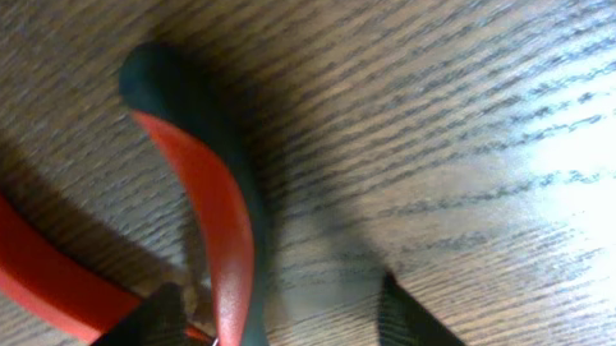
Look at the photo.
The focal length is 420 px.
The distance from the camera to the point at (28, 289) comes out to 8.8 centimeters.
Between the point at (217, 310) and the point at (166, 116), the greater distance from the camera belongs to the point at (217, 310).
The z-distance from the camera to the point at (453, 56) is 7.1 centimeters.
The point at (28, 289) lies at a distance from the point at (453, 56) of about 9.9 centimeters.
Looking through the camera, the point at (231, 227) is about 7.6 centimeters away.
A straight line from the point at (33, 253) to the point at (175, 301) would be 3.5 centimeters long.
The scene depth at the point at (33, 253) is 9.1 centimeters.
